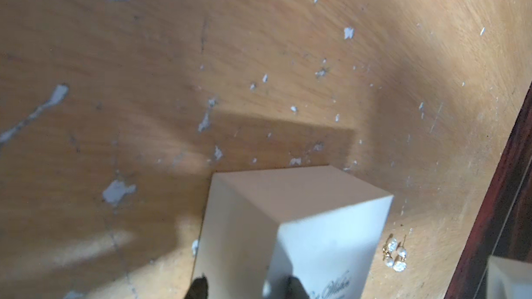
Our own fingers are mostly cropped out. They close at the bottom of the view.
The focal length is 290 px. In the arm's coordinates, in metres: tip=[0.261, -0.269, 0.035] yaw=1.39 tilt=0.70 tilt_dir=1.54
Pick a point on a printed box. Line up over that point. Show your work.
Printed box: pixel (321, 241)
Where the gripper would land: (236, 288)
Gap right in the image ≈ 0.026 m
Gap up in the image ≈ 0.011 m
Image right, in the arm's axes = (cos(yaw), sin(yaw)) = (cos(1.39), sin(1.39)) = (0.180, 0.984)
Image up, in the arm's axes = (-sin(yaw), cos(yaw)) = (-0.984, 0.180)
Move = gap right × image right + gap up × image up = 0.026 × (0.180, 0.984) + 0.011 × (-0.984, 0.180) = (-0.006, 0.028) m
Target = tip + move = (0.261, -0.269) + (-0.006, 0.028) = (0.255, -0.241) m
Distance to move = √((-0.006)² + 0.028²) = 0.029 m
Lined up before the move (within 0.02 m)? 0.029 ≥ 0.02, so no
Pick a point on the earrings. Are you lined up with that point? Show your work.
Earrings: pixel (396, 254)
Where the gripper would land: (236, 288)
Gap right in the image ≈ 0.216 m
Gap up in the image ≈ -0.133 m, ignoring height (the point only appears above the landing spot because of the viewpoint)
Image right, in the arm's axes = (cos(yaw), sin(yaw)) = (cos(1.39), sin(1.39)) = (0.180, 0.984)
Image up, in the arm's axes = (-sin(yaw), cos(yaw)) = (-0.984, 0.180)
Move = gap right × image right + gap up × image up = 0.216 × (0.180, 0.984) + (-0.133) × (-0.984, 0.180) = (0.170, 0.189) m
Target = tip + move = (0.261, -0.269) + (0.170, 0.189) = (0.431, -0.080) m
Distance to move = √(0.170² + 0.189²) = 0.254 m
Lined up (within 0.02 m)? 0.254 ≥ 0.02, so no
